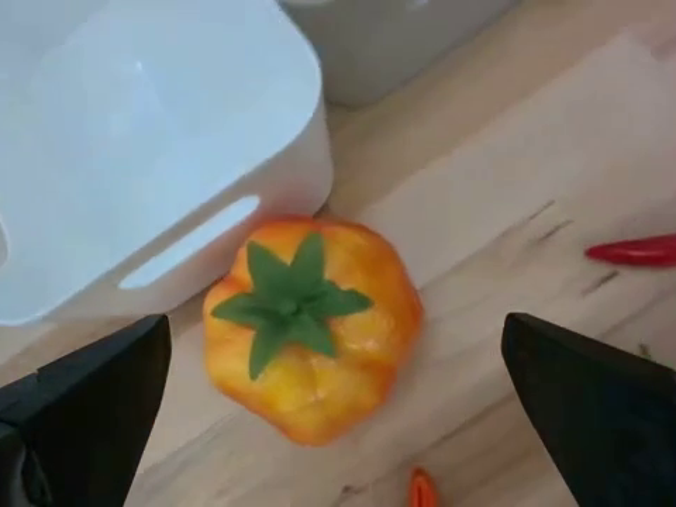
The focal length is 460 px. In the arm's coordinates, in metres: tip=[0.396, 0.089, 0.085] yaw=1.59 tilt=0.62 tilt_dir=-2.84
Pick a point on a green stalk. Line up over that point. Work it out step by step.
Green stalk: pixel (313, 326)
Where the gripper would land: (348, 344)
Offset right in the image ≈ -0.010 m
Offset up in the image ≈ 0.005 m
Image right, in the arm's axes = (cos(yaw), sin(yaw)) = (cos(1.59), sin(1.59)) = (-0.019, 1.000)
Image up, in the arm's axes = (-sin(yaw), cos(yaw)) = (-1.000, -0.019)
Move = offset right × image right + offset up × image up = -0.010 × (-0.019, 1.000) + 0.005 × (-1.000, -0.019) = (-0.005, -0.010) m
Goal = tip + move = (0.396, 0.089) + (-0.005, -0.010) = (0.391, 0.079) m
Length of the move = √((-0.005)² + (-0.010)²) = 0.011 m
Already lined up (within 0.02 m)? 0.011 < 0.02, so yes
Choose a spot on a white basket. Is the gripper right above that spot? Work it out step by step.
White basket: pixel (121, 142)
Where the gripper would land: (348, 344)
Offset right in the image ≈ -0.124 m
Offset up in the image ≈ 0.111 m
Image right, in the arm's axes = (cos(yaw), sin(yaw)) = (cos(1.59), sin(1.59)) = (-0.019, 1.000)
Image up, in the arm's axes = (-sin(yaw), cos(yaw)) = (-1.000, -0.019)
Move = offset right × image right + offset up × image up = -0.124 × (-0.019, 1.000) + 0.111 × (-1.000, -0.019) = (-0.109, -0.126) m
Goal = tip + move = (0.396, 0.089) + (-0.109, -0.126) = (0.287, -0.037) m
Length of the move = √((-0.109)² + (-0.126)²) = 0.167 m
Lined up (within 0.02 m)? 0.167 ≥ 0.02, so no
